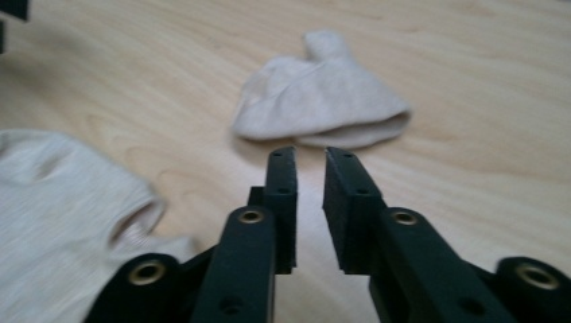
The true width of the bunched sock seen at (319, 94) is 0.097 m.
The flat sock seen at (61, 214) sits 0.152 m from the camera.
